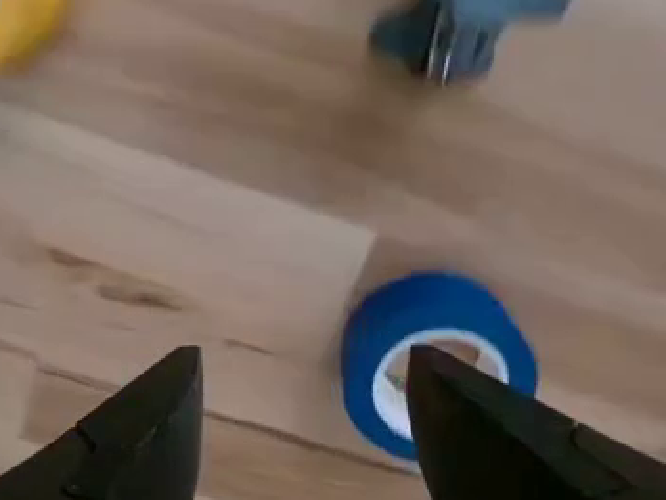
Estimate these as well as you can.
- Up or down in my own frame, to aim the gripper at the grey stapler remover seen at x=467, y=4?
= up
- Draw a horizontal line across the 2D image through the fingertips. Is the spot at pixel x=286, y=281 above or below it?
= above
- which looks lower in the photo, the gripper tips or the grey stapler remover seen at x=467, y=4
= the gripper tips
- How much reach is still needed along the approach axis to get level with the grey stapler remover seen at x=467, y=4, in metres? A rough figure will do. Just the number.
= 0.08
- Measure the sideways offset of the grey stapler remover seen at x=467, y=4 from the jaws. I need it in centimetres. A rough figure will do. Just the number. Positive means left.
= -5
